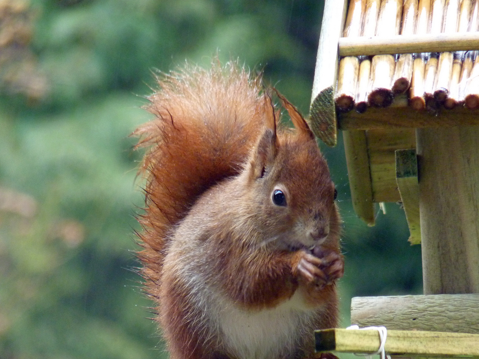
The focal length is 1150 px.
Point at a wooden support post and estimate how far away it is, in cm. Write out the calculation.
Position in the image: (457, 211)
Edge pixels: (450, 127), (462, 292)
Size in pixels = sqrt((462 - 450)^2 + (292 - 127)^2) = 165 px
Actual size ≈ 10.2 cm
Depth = focal length * actual size / size in pixels = 1150 * 10.2 / 165 = 71.1 cm
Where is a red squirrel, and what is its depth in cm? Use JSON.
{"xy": [237, 229], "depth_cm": 76.6}
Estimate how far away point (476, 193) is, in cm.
70.5
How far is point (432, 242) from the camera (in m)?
0.714
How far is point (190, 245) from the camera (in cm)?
79.3
